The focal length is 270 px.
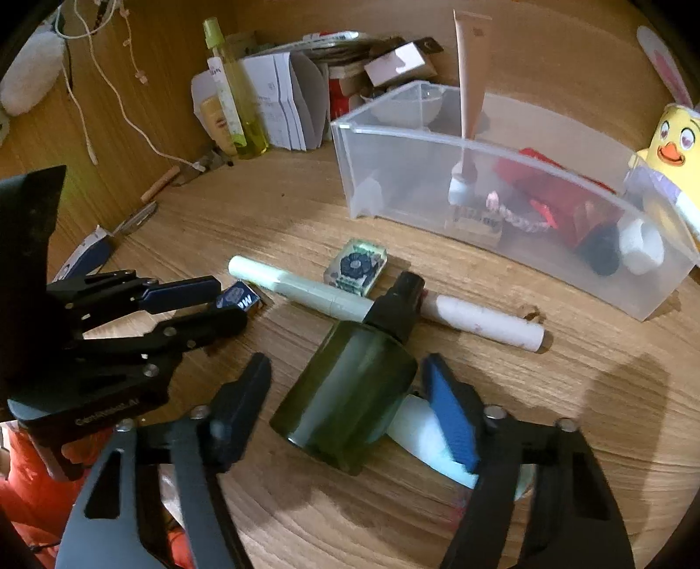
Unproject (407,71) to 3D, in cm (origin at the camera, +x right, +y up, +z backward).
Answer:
(7.3, 25.6, -23.2)

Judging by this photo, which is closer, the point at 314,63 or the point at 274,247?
the point at 274,247

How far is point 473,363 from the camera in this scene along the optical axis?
0.124 m

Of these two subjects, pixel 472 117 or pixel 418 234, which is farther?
pixel 418 234

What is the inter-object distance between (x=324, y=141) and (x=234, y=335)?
0.922 ft

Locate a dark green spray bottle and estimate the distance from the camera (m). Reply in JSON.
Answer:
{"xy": [350, 390], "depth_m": 0.092}

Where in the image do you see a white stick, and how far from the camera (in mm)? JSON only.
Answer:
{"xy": [486, 324], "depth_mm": 123}

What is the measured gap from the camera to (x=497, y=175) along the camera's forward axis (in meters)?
0.118

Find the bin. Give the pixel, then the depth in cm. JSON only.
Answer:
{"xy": [394, 175], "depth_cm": 15.8}

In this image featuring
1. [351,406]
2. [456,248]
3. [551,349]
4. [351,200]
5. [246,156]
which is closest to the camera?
[351,406]

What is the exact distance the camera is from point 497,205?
0.133 meters

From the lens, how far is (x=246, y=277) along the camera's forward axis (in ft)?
0.562

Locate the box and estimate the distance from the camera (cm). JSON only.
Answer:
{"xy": [239, 299], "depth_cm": 16.3}

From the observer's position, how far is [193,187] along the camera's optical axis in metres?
0.316

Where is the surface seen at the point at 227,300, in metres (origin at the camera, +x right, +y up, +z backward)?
(-0.076, -0.006, -0.164)

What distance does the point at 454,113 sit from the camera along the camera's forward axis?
22.2 cm

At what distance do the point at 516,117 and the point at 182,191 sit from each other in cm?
42.3

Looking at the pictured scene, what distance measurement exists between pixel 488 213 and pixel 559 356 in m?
0.094

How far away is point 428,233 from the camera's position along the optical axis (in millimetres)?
185

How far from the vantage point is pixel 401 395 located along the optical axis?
99 mm

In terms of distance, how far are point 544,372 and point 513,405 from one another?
0.027 meters
